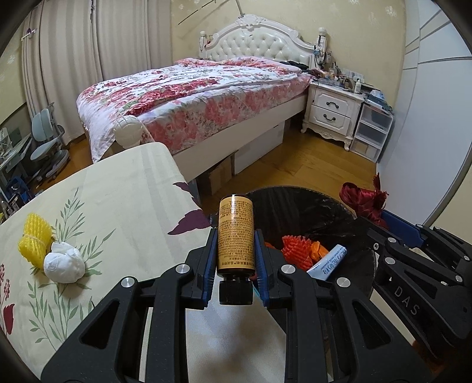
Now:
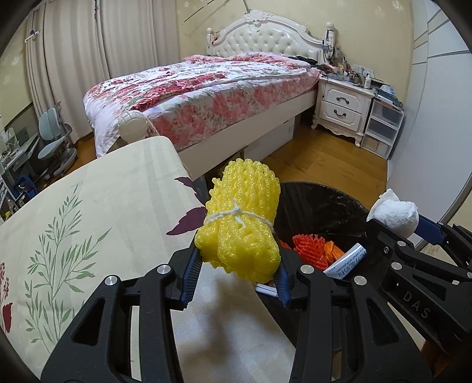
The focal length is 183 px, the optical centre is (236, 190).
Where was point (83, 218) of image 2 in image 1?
[86, 220]
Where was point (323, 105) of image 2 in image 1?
[313, 110]
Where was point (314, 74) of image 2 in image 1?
[304, 80]
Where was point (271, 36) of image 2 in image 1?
[264, 41]
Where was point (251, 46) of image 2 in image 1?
[243, 50]
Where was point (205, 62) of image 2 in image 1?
[197, 65]
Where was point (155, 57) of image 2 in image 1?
[148, 60]
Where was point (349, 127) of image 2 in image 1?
[339, 131]
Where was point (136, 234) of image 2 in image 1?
[140, 234]
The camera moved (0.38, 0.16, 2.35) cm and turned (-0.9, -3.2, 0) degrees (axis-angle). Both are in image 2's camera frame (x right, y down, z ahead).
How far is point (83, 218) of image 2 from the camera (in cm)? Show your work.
Match in image 1: (86, 220)
Lens distortion: too large to triangulate
Depth ≈ 16.8 cm
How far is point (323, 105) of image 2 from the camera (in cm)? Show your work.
Match in image 1: (313, 110)
Lens distortion: too large to triangulate
Depth ≈ 144.7 cm
